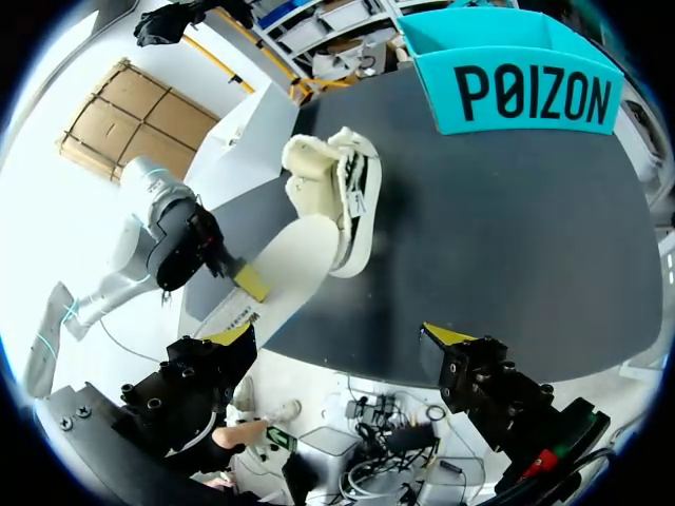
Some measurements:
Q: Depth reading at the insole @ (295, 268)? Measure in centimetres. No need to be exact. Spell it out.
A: Twenty-five centimetres.
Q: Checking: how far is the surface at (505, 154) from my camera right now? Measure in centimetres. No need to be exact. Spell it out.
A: Twenty-four centimetres.
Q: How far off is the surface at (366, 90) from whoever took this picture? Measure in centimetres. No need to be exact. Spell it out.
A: Forty-six centimetres.
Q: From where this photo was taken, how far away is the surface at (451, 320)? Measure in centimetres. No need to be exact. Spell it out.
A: Twenty-three centimetres.
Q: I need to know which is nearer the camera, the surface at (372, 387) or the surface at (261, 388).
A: The surface at (372, 387).
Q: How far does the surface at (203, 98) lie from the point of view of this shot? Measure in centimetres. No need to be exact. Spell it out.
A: One hundred twenty-three centimetres.
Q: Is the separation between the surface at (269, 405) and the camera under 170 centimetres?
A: Yes.
